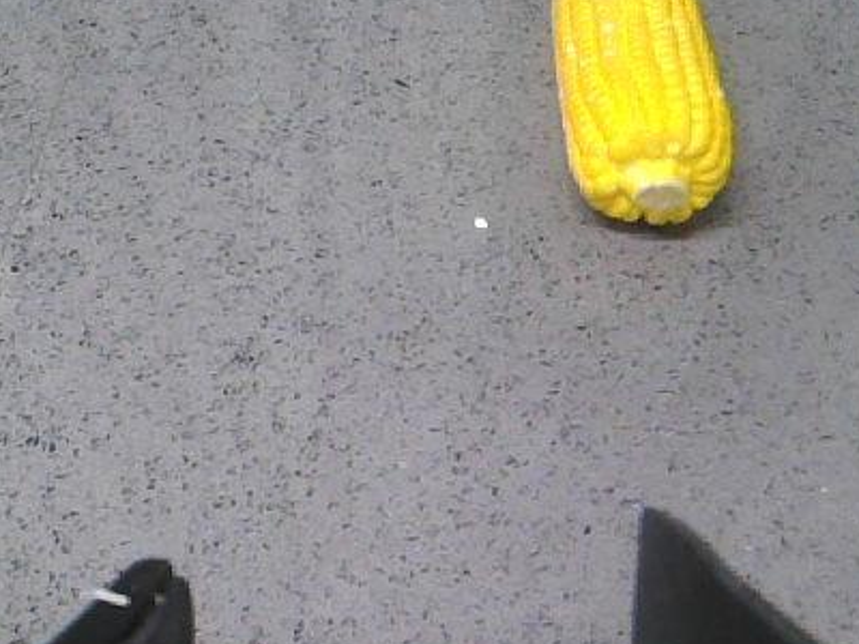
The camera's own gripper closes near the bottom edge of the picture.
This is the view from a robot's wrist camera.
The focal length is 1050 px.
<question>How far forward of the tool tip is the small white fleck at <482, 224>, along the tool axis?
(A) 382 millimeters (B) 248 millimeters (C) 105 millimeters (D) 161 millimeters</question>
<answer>B</answer>
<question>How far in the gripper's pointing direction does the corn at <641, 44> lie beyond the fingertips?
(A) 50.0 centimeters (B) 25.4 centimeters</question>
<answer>B</answer>
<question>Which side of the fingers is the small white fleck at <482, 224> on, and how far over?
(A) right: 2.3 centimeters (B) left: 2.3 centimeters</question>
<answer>A</answer>
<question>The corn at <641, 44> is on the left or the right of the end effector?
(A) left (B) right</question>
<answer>B</answer>
